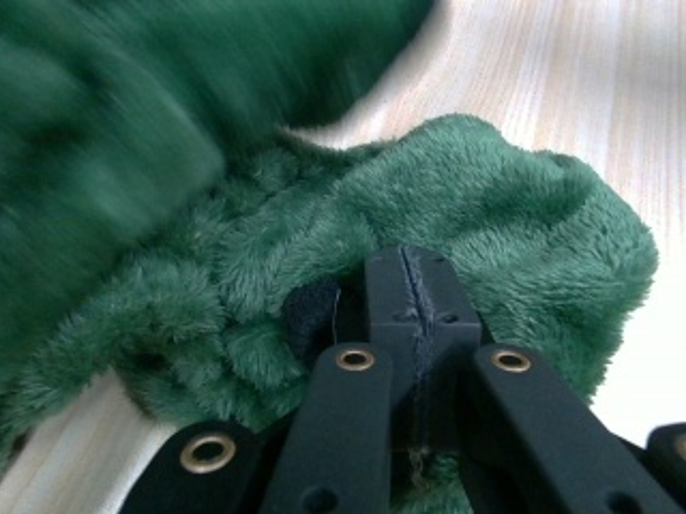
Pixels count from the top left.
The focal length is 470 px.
Depth estimate for point 560,236, please. -> 9.3 cm
what depth is point 513,240 at -> 9.6 cm
Under 13 cm from the camera, point 594,236? Answer yes or no. -> yes
Please report the distance between the lens and point 354,208. -> 10.2 cm
How far is point 560,236 from point 354,208? -> 4.3 cm
From the camera, how far is point 451,232? -> 9.9 cm
What distance is there between point 457,240 and point 594,236? -> 2.7 cm
Let me know the depth of point 597,247. -> 8.9 cm
